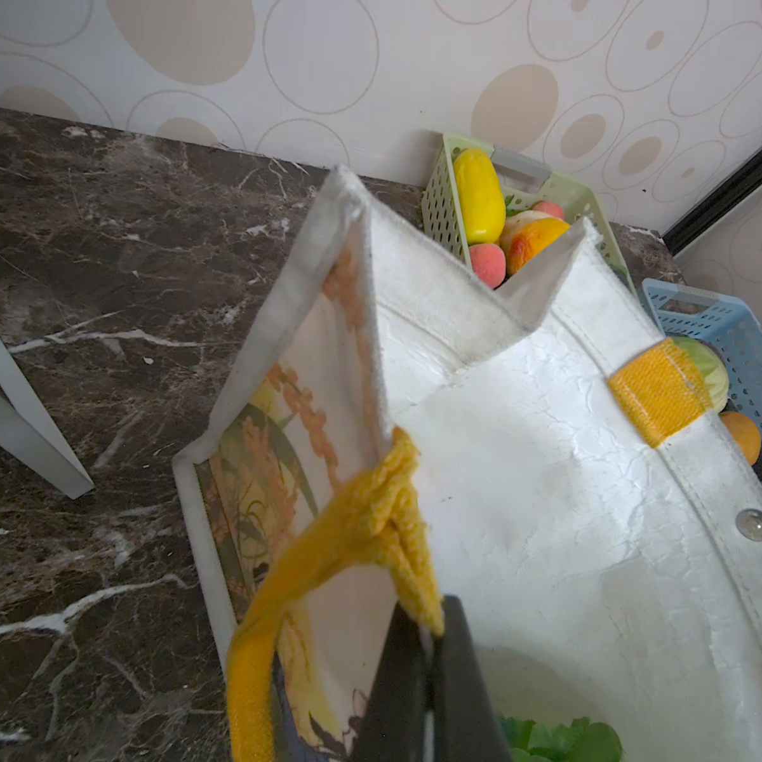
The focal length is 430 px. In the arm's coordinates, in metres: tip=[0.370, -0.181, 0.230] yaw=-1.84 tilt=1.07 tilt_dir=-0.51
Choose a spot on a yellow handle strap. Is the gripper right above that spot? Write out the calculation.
Yellow handle strap: at (369, 528)
Going straight down, the gripper lands at: (279, 650)
Error right in the picture ≈ -0.020 m (measured parallel to the ground, though from here the point appears right of the landing spot)
Error up in the picture ≈ 0.014 m
Picture right, in the arm's axes = (cos(yaw), sin(yaw)) = (cos(-1.84), sin(-1.84)) = (-0.266, -0.964)
Picture up, in the arm's axes = (-sin(yaw), cos(yaw)) = (0.964, -0.266)
Move = error right * picture right + error up * picture up = -0.020 * (-0.266, -0.964) + 0.014 * (0.964, -0.266) = (0.019, 0.016) m
New position = tip + move = (0.370, -0.181) + (0.019, 0.016) = (0.389, -0.165) m
Length of the move = sqrt(0.019^2 + 0.016^2) = 0.025 m
Lined up (within 0.02 m)? 0.025 >= 0.02, so no
